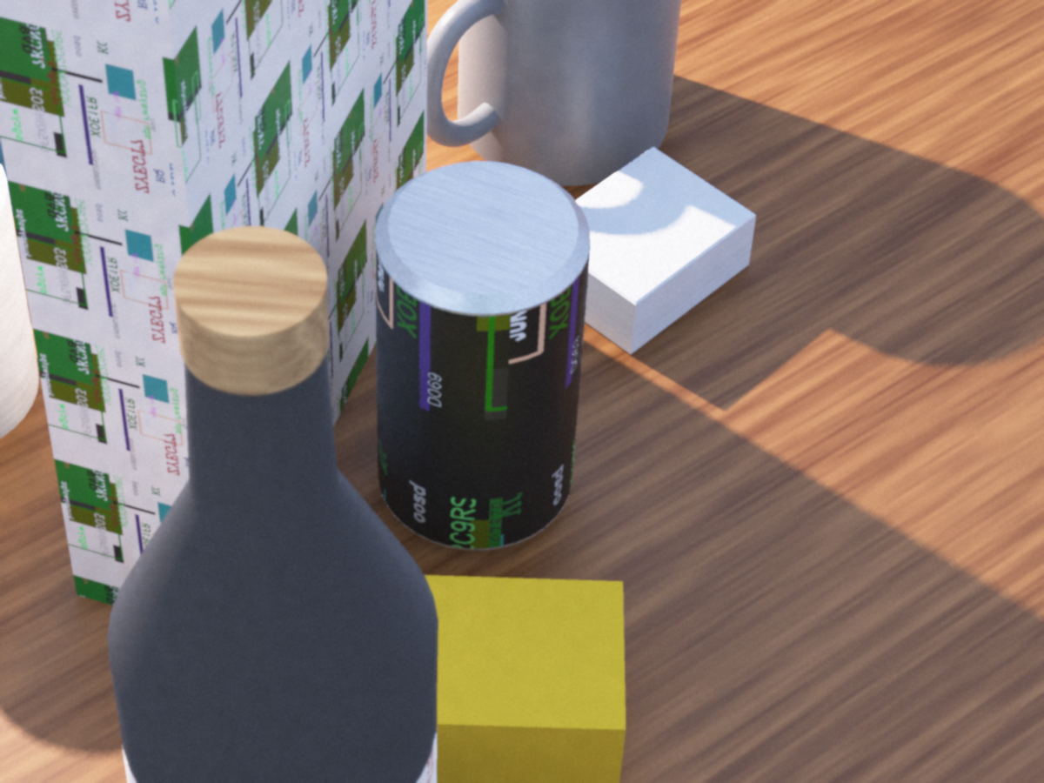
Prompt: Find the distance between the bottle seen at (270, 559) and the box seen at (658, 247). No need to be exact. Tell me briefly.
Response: Straight line: 15 in.

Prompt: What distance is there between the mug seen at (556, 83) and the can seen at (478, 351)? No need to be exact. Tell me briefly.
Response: I get 7 in.

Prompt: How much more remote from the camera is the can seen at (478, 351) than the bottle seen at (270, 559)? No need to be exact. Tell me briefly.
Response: It's 9 in farther away.

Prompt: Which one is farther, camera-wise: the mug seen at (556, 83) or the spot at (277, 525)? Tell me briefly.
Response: The mug seen at (556, 83) is the farther one.

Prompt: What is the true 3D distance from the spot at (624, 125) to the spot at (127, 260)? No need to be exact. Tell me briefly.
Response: Looks like 12 in.

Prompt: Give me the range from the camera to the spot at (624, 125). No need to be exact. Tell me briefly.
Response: Roughly 36 in.

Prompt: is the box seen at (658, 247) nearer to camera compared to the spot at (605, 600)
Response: No

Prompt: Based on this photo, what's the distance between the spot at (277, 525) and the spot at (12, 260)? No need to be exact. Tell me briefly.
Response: Estimated: 13 in.

